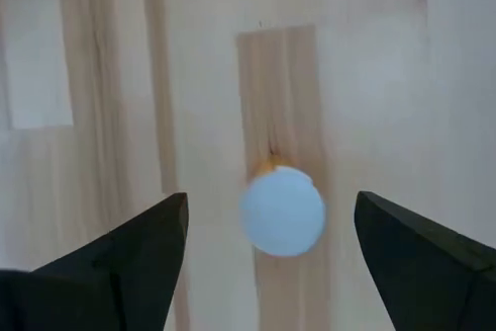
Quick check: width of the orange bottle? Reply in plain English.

Somewhere near 26 millimetres.

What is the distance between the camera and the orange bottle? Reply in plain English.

About 99 millimetres.

